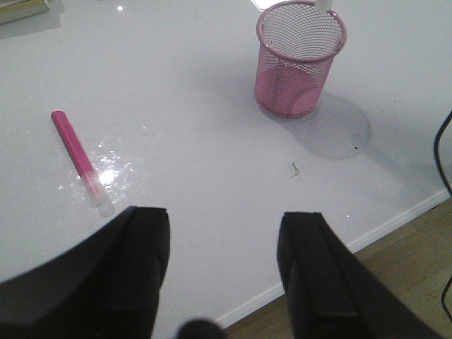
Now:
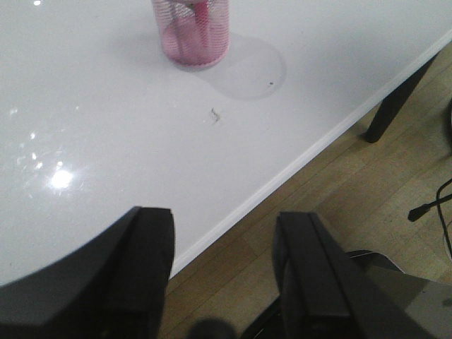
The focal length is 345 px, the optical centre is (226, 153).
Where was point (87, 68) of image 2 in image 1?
[182, 98]
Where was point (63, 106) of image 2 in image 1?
[156, 130]
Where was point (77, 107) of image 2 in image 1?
[167, 134]
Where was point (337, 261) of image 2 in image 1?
on the gripper
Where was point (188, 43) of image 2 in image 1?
[283, 95]
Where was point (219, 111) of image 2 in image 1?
[299, 166]
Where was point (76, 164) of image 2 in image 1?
[157, 188]
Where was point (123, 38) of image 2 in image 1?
[220, 76]
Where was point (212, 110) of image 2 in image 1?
[293, 164]
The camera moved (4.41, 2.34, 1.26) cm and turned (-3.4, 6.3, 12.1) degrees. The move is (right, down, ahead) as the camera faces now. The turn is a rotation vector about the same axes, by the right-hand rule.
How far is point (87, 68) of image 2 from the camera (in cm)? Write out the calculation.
Match in image 1: (182, 98)
Lens distortion: small
Without the rotation = (182, 98) rotated by (3.4, -6.3, -12.1) degrees = (129, 90)
Shift in x = 129 - 87 = 42 px
Pixels from centre = 129 - 226 = -97 px
Depth = (focal length · move right - pixels from centre · move ahead) / shift = (345 · 4.41 - (-97) · 1.26) / 42 = (1521.45 - (-122.22)) / 42 = 1643.67 / 42 = 39.1 cm
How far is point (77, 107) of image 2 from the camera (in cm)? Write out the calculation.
Match in image 1: (167, 134)
Lens distortion: small
Without the rotation = (167, 134) rotated by (3.4, -6.3, -12.1) degrees = (122, 130)
Shift in x = 122 - 77 = 45 px
Pixels from centre = 122 - 226 = -104 px
Depth = (focal length · move right - pixels from centre · move ahead) / shift = (345 · 4.41 - (-104) · 1.26) / 45 = (1521.45 - (-131.04)) / 45 = 1652.49 / 45 = 36.7 cm
